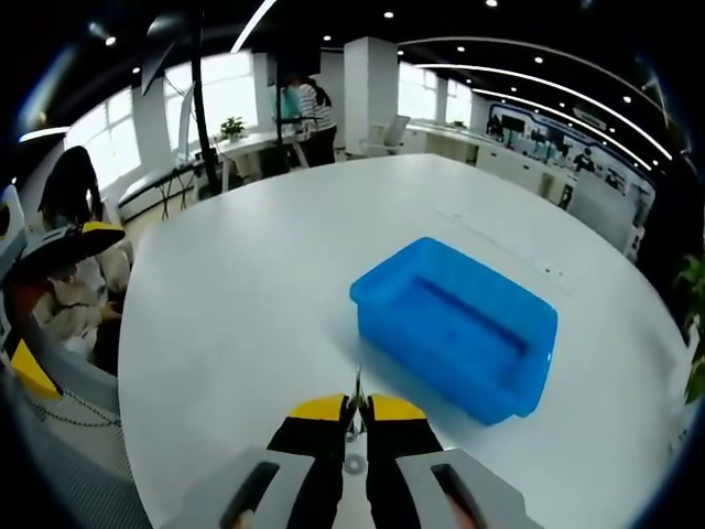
1. How far back is the surface at (513,125) relative to the surface at (370,153), as seen by the camera? Reply in plain English.
It's 109.8 cm deeper.
2. How far from the camera would you say the surface at (454,272) is? Reply in plain English.
23.0 cm or so.
3. Find the depth of the surface at (485,434). Reply in plain English.
It's 13.5 cm away.
4. Distance from the surface at (485,434) to the surface at (411,202)? Reply in plain English.
Looks like 42.3 cm.
5. Need depth of the surface at (231,321) from the camera. Reply in plain English.
Roughly 22.1 cm.
6. Estimate how far from the lens the surface at (411,202) is. Reply in plain English.
Roughly 44.8 cm.
7. Determine whether the surface at (286,465) is located at a distance greater than 2 cm from the camera. Return a boolean.
True
